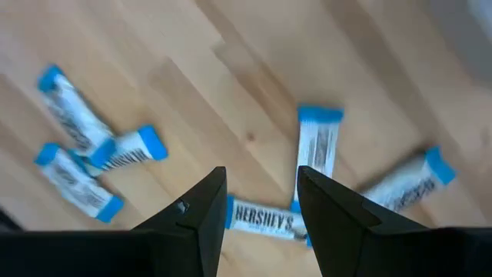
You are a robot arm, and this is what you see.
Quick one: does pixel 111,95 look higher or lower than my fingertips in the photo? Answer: Pixel 111,95 is higher in the photo.
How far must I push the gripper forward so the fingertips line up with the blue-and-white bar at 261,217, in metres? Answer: 0.085m from the fingertips.
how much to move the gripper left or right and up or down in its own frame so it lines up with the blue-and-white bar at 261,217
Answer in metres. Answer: Move 0.003m right and 0.087m down.
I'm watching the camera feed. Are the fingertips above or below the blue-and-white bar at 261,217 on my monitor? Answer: In the picture, the fingertips are above the blue-and-white bar at 261,217.
